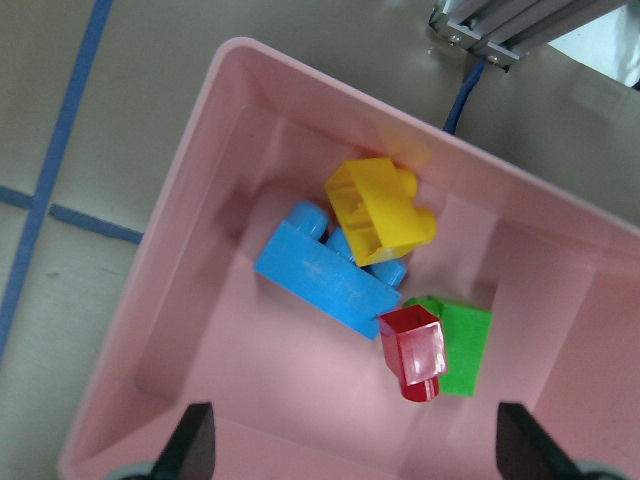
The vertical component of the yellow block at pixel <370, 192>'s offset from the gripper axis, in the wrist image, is 7.3 cm up.
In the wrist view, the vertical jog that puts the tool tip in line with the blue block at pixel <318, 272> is 2.1 cm up.
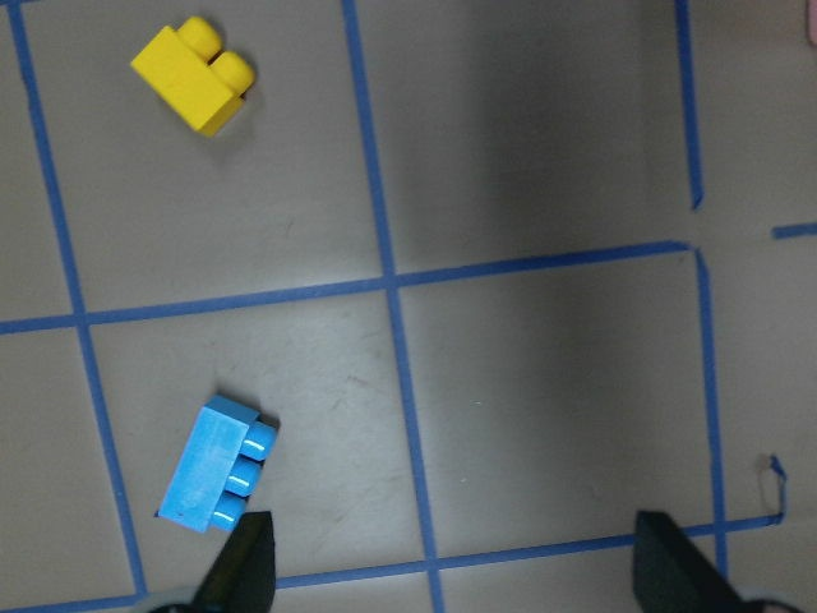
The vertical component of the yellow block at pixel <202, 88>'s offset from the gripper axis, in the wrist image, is 17.8 cm up.
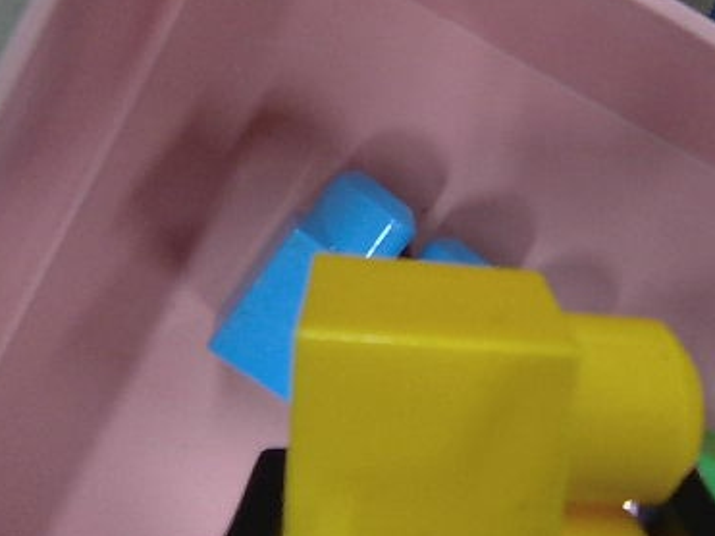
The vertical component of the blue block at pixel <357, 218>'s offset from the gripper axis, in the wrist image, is 3.5 cm up.
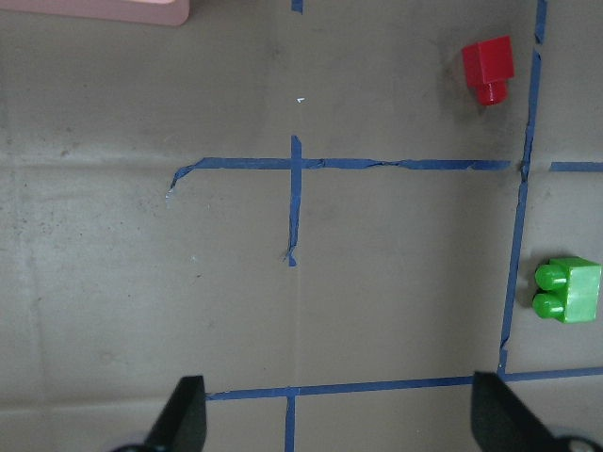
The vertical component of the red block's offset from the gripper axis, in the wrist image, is 18.0 cm up.
